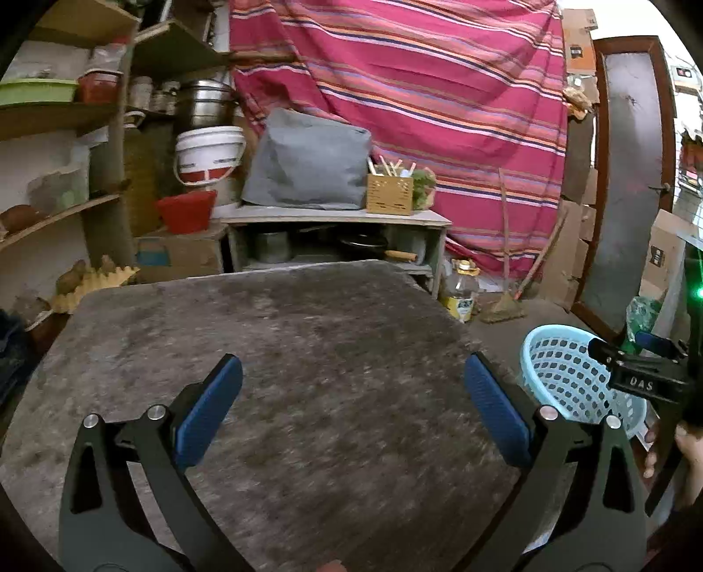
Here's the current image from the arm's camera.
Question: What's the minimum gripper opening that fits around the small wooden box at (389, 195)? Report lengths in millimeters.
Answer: 149 mm

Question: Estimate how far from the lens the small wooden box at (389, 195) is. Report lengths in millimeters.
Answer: 851 mm

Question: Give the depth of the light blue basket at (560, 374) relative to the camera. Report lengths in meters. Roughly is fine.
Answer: 0.37 m

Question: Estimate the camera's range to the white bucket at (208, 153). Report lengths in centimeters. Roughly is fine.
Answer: 84 cm

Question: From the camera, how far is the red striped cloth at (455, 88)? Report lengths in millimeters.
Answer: 974 mm

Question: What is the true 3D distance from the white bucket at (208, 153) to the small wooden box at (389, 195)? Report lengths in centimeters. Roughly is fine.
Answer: 69 cm

